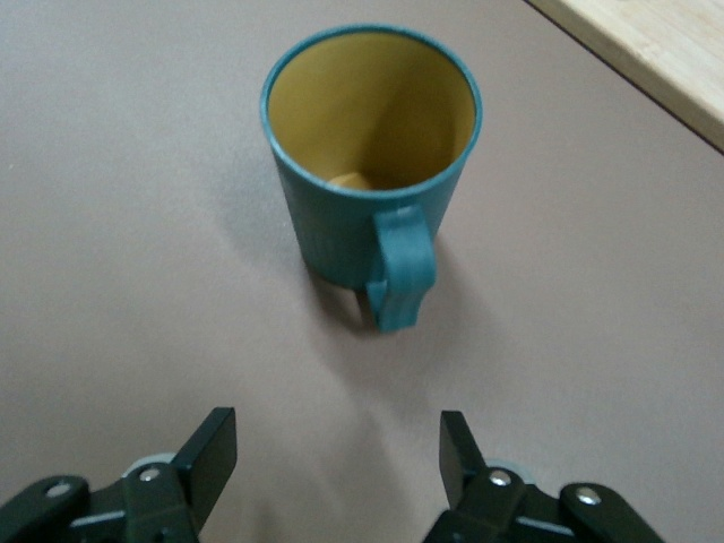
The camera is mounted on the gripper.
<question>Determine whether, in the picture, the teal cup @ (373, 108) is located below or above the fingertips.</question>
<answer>above</answer>
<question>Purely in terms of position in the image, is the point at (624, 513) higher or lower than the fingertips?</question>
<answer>lower</answer>
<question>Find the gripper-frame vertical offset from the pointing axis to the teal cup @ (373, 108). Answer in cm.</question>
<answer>up: 14 cm</answer>
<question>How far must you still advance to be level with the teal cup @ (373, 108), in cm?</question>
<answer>about 6 cm</answer>
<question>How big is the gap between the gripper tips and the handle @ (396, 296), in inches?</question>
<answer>about 2 in</answer>
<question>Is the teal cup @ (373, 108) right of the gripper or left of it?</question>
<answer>right</answer>
